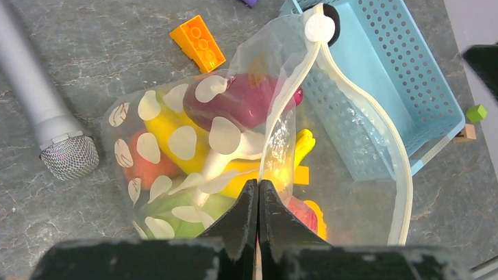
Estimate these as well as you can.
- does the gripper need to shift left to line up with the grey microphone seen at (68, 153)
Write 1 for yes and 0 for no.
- 1
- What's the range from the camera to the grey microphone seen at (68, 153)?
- 26.6 cm
